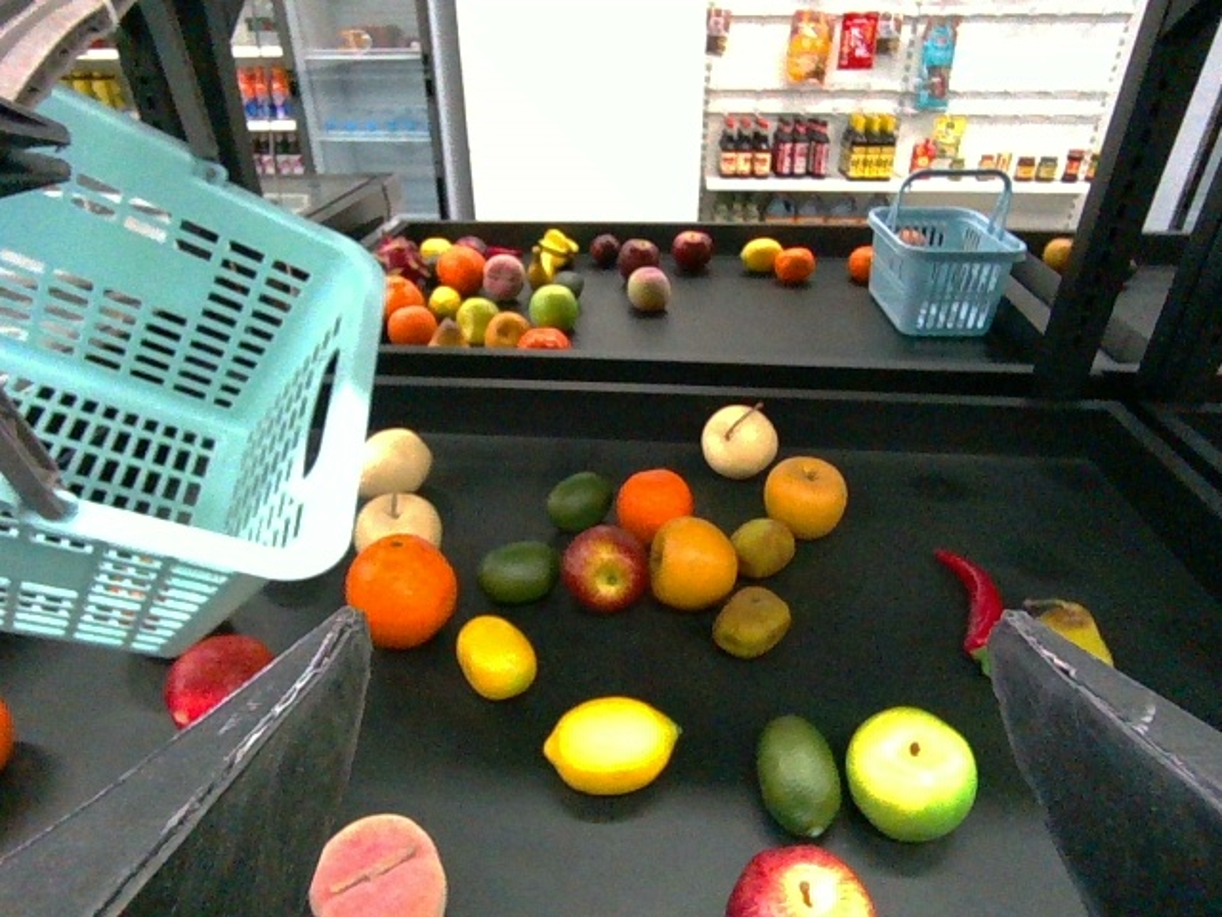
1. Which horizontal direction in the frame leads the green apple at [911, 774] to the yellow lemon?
Left
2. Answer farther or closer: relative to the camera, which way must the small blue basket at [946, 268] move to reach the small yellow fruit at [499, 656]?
Closer
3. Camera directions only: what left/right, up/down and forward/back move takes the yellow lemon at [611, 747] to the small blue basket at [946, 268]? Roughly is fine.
616 millimetres right, 565 millimetres up, 863 millimetres forward
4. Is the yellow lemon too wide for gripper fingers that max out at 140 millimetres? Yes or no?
No
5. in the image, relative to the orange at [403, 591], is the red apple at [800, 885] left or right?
Right
